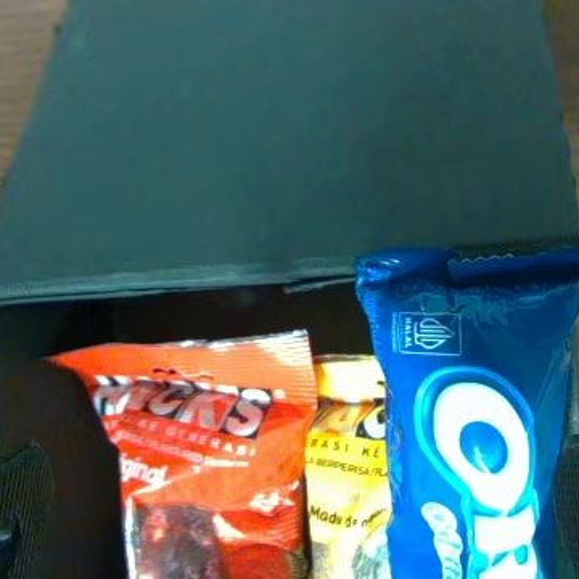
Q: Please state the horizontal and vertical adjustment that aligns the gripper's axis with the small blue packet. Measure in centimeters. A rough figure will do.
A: right by 4 centimeters and up by 1 centimeter
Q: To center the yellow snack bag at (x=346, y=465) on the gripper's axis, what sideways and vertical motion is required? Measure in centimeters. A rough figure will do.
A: right by 2 centimeters and down by 6 centimeters
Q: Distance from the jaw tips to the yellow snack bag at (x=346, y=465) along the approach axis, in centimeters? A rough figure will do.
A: ~6 centimeters
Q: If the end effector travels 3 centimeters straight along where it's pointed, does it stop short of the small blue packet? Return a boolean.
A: true
